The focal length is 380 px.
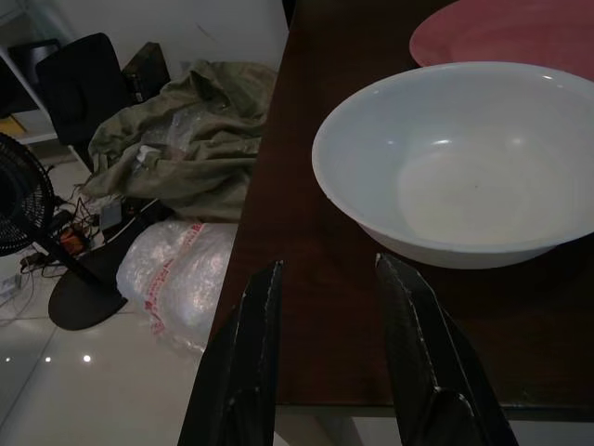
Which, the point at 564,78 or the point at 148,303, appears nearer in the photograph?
the point at 564,78

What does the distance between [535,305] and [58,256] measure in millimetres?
1181

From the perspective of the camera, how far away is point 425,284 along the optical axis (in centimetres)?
8.8

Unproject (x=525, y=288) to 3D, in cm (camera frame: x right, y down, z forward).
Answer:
(11.1, 3.2, 18.8)

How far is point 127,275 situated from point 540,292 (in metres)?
0.903

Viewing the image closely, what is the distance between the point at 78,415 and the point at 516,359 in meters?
1.076

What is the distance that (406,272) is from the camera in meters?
0.093

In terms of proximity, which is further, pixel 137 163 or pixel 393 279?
pixel 137 163

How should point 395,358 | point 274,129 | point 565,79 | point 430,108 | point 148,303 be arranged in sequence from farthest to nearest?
point 148,303
point 274,129
point 430,108
point 565,79
point 395,358

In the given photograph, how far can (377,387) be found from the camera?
17.3 centimetres

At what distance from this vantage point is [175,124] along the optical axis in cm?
96.1

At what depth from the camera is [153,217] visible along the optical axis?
1.208m

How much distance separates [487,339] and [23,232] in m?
1.072

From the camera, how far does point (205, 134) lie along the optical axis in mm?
872

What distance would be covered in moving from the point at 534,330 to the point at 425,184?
0.326ft

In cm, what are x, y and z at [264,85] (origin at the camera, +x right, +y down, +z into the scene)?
(-9.4, -35.6, 97.5)

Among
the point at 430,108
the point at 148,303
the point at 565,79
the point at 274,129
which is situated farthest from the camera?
the point at 148,303

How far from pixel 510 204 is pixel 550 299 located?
5.6cm

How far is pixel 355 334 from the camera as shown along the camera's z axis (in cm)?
19.3

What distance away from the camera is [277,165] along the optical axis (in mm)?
292

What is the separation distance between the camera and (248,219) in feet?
0.862

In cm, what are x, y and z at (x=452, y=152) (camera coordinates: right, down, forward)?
(9.7, -4.5, 24.3)
